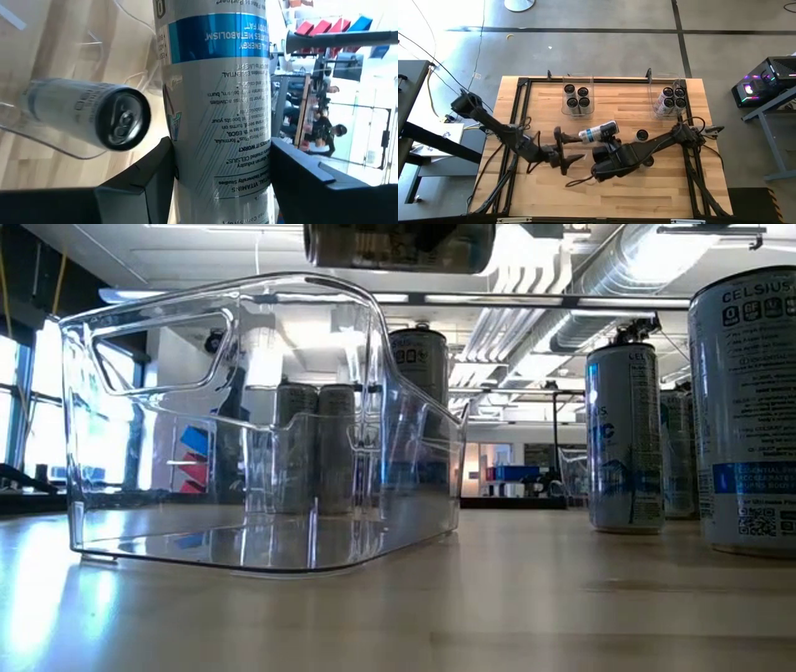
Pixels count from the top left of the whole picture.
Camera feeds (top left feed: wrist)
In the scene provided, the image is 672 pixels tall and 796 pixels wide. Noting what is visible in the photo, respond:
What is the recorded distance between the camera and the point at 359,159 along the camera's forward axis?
3.500m

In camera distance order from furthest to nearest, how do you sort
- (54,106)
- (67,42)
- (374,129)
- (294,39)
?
1. (374,129)
2. (294,39)
3. (67,42)
4. (54,106)

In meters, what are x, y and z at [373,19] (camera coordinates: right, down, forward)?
(2.896, -1.575, 3.394)

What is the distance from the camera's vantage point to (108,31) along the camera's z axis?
31.3 cm

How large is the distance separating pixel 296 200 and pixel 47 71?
303 millimetres

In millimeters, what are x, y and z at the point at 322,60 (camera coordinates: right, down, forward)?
(1802, -778, 3018)

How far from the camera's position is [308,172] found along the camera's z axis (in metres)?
0.067

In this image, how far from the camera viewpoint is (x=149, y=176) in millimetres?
66

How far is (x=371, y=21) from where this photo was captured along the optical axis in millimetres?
3247

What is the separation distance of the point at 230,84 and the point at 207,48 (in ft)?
0.057

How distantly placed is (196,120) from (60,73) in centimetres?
26.3

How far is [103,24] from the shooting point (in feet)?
0.994

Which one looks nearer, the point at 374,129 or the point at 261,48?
the point at 261,48

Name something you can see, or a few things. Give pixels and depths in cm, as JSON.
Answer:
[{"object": "silver-white can", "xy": [214, 112], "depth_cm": 8.4}]

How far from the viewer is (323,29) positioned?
12.119 feet

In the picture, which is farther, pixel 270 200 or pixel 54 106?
pixel 54 106

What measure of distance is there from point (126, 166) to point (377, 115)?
4415 millimetres

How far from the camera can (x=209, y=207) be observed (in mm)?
88
